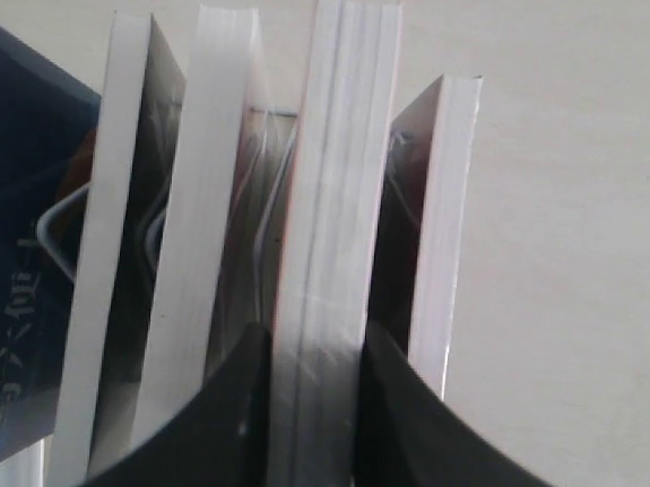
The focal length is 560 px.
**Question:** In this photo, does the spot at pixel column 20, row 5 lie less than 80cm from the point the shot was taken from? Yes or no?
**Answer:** Yes

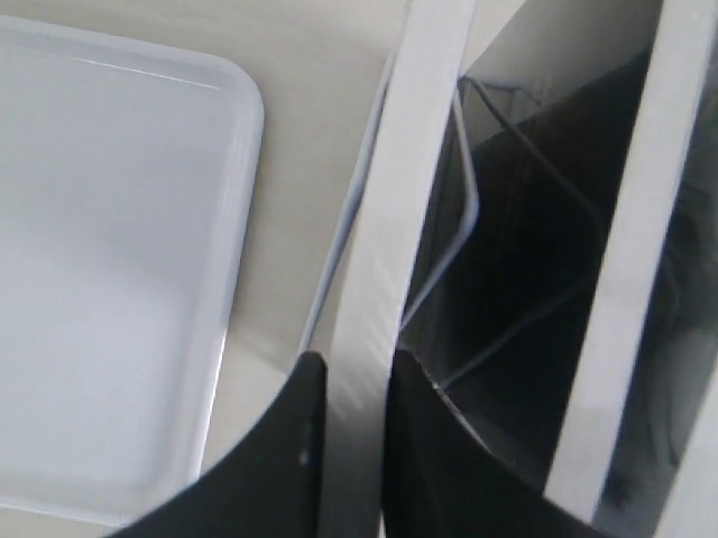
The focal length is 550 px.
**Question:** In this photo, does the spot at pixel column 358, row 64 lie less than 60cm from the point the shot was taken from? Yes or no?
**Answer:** Yes

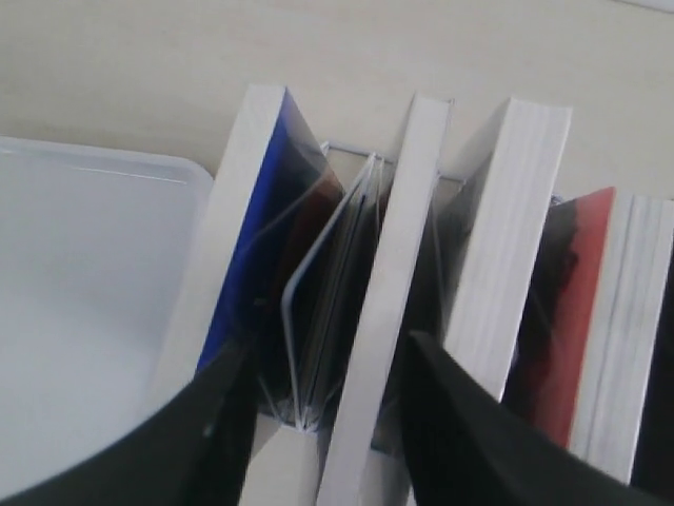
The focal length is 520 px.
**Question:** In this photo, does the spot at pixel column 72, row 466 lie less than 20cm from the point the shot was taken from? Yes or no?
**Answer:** No

